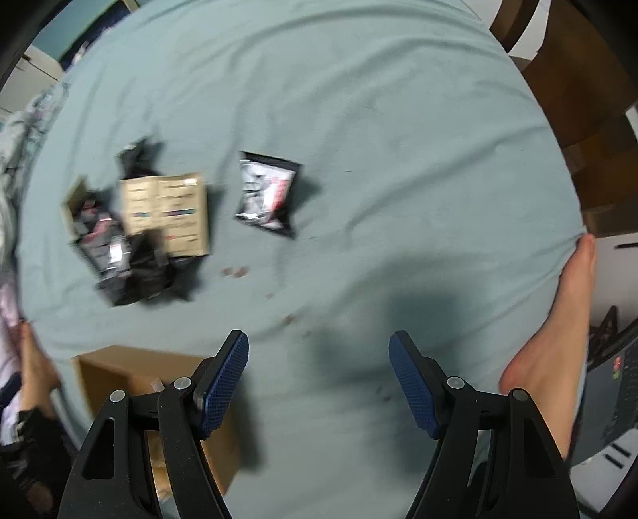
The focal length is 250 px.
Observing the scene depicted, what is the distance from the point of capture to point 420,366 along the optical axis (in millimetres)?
79

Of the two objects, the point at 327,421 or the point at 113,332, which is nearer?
the point at 327,421

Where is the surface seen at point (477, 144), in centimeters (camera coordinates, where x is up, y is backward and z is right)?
(11.3, -17.1, 14.4)

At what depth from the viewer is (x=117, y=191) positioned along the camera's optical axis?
0.231 m

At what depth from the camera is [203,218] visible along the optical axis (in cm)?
19.3

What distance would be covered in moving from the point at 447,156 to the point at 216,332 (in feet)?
0.790

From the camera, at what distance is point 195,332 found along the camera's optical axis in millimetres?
190

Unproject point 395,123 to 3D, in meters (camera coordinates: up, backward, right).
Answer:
(0.128, -0.185, 0.067)

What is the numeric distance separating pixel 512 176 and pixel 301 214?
194 millimetres

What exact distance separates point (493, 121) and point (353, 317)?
0.237 meters

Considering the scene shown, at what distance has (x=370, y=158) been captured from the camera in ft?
0.605

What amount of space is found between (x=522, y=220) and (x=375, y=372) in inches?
6.96

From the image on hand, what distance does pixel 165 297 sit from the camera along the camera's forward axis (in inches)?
7.83

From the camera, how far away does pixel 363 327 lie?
170 mm

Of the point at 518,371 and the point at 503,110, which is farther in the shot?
the point at 503,110

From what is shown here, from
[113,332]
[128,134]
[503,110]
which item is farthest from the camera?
[128,134]

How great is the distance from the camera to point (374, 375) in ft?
0.541

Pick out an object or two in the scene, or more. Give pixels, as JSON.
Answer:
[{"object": "lone packet", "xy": [267, 192]}]
